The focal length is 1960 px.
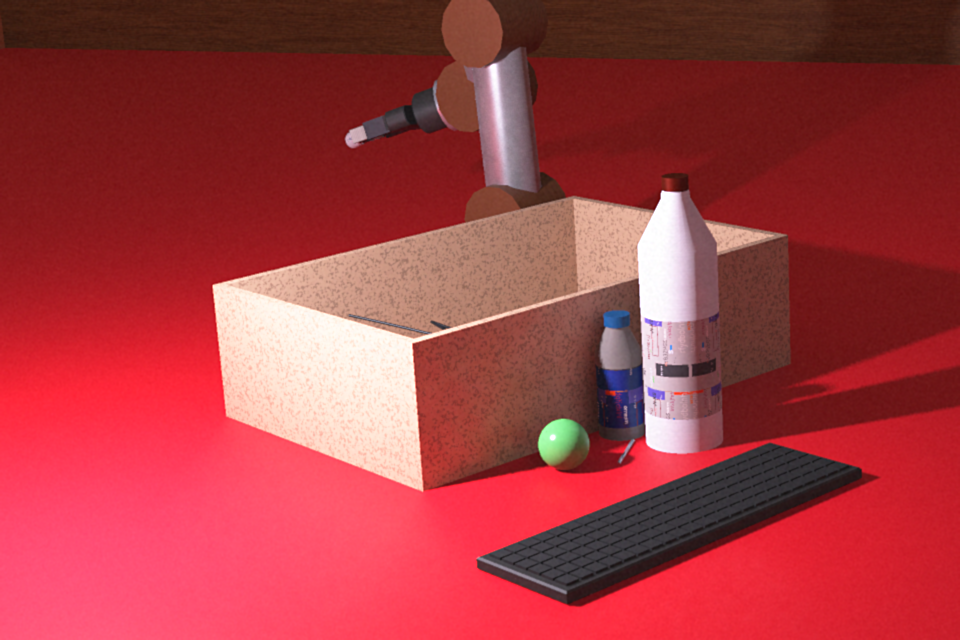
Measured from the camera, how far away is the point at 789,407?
234.2cm

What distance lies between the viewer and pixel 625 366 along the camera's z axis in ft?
7.355

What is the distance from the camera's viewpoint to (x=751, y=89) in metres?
4.560

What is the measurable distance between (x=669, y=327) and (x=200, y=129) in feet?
8.297

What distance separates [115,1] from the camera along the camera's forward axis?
595.7 centimetres

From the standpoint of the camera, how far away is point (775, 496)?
79.59 inches

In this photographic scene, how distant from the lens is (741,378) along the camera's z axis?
245.2 cm

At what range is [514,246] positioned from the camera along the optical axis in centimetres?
269.1

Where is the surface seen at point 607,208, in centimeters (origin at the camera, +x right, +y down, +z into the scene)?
(17.6, -15.4, 269.6)

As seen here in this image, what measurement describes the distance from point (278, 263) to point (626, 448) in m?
1.123

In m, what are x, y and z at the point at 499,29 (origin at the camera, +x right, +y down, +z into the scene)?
(0.027, -0.410, 2.756)

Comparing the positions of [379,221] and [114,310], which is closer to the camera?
[114,310]

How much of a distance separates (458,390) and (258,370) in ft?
1.052

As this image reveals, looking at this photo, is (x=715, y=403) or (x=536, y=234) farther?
(x=536, y=234)

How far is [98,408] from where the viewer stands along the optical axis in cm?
251.2

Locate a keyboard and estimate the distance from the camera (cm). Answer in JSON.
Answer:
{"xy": [665, 522], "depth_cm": 197.4}

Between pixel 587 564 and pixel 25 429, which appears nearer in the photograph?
pixel 587 564

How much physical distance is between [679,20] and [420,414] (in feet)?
10.175
